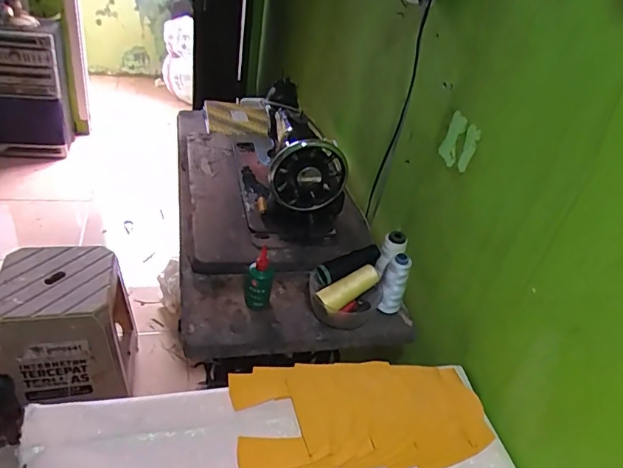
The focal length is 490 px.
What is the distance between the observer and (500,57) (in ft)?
2.390

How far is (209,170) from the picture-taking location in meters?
1.119

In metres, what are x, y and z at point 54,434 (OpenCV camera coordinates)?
(-0.312, 0.243, 0.598)

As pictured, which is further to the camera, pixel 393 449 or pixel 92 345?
pixel 92 345

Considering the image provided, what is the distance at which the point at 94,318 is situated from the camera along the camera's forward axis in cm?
119.2

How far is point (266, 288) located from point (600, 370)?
47.5 centimetres

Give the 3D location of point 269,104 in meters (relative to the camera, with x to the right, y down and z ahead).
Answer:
(-0.094, -0.290, 1.106)

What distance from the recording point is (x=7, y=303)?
47.15 inches

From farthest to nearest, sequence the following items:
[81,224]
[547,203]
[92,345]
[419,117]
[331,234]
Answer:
[81,224] > [92,345] > [331,234] > [419,117] > [547,203]

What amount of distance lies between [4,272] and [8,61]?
139.0 centimetres

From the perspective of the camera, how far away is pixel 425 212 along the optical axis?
0.931m

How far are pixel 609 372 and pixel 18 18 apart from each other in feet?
8.567

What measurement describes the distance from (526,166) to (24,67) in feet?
7.744

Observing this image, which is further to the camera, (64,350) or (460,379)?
(64,350)

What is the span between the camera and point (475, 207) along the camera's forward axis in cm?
77.3

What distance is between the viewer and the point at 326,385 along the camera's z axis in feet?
2.301

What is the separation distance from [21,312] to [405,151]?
3.176 feet

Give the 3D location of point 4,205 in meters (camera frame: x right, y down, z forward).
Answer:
(-1.391, -0.129, 2.236)

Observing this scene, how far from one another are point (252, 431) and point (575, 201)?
488 millimetres

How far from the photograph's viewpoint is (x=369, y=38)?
140.1cm

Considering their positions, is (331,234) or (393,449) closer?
(393,449)

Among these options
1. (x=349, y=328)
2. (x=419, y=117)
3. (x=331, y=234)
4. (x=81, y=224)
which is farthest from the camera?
(x=81, y=224)

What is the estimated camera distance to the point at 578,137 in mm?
575
